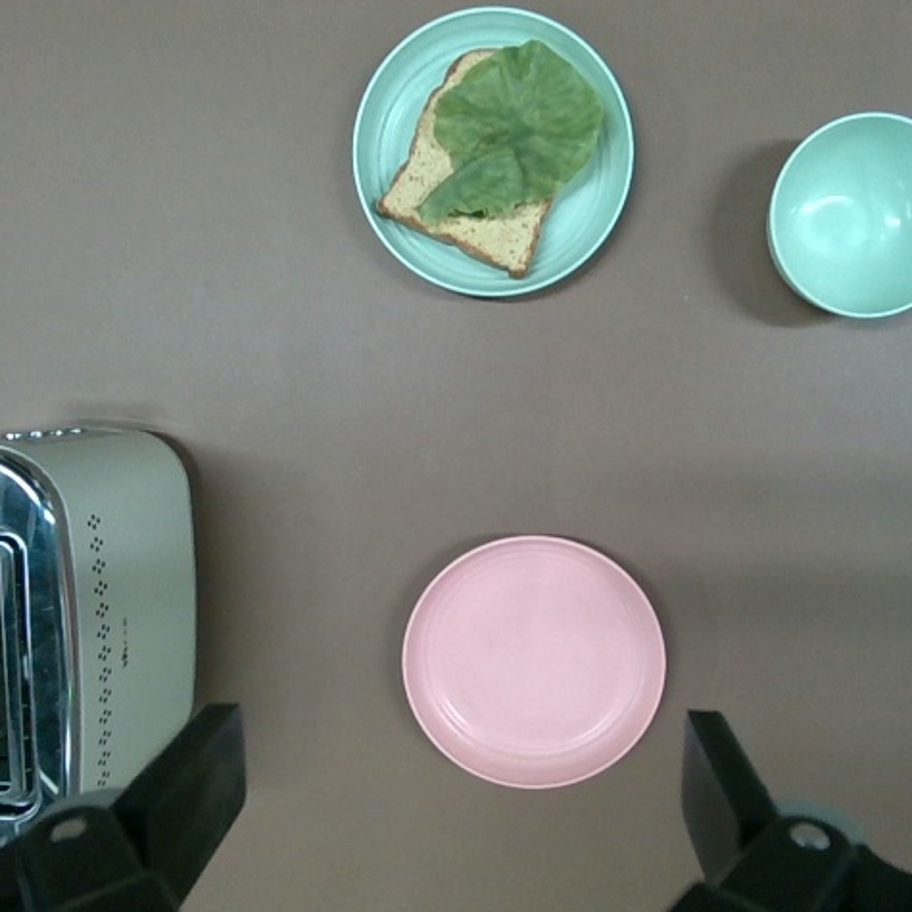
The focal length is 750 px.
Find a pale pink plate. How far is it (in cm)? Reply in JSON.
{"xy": [534, 644], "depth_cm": 58.0}
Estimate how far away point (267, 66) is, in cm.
54.1
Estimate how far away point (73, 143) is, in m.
0.547
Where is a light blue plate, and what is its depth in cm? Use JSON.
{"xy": [586, 212], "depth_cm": 54.0}
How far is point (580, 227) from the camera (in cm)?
54.2
